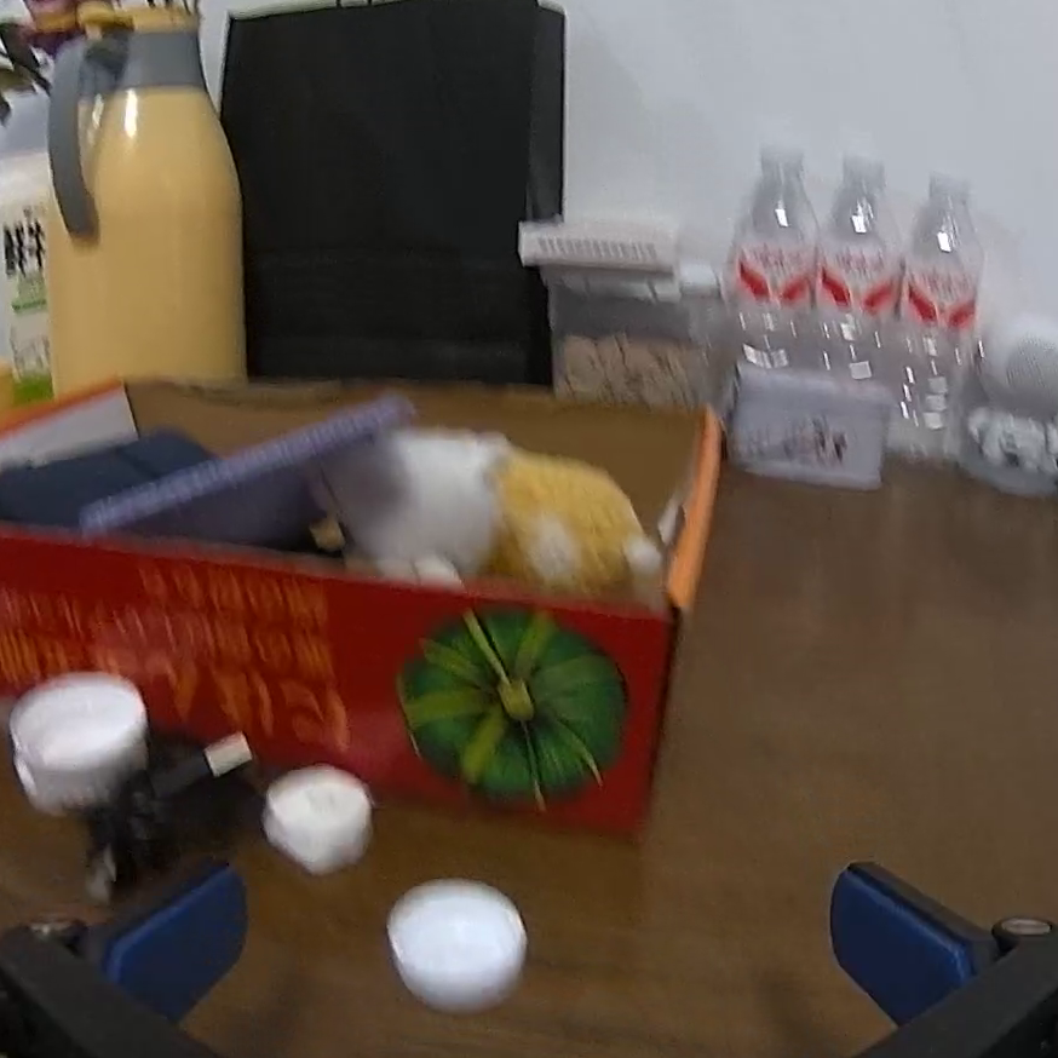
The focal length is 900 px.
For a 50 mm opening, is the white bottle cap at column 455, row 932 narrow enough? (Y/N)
Y

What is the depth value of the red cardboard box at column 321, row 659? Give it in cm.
around 23.4 cm

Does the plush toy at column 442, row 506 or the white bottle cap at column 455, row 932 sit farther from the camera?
the plush toy

